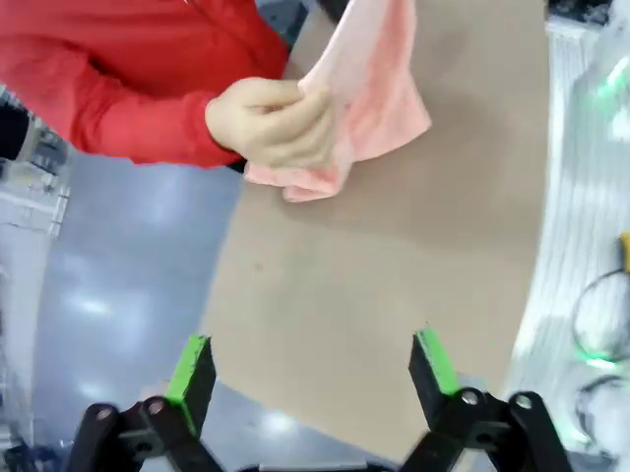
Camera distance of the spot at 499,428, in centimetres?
~9.5 cm
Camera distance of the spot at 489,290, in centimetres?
~53.7 cm
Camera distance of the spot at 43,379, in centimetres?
~239.4 cm
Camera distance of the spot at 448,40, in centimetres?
~65.1 cm
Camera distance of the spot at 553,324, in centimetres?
~59.7 cm
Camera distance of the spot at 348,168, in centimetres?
~65.9 cm
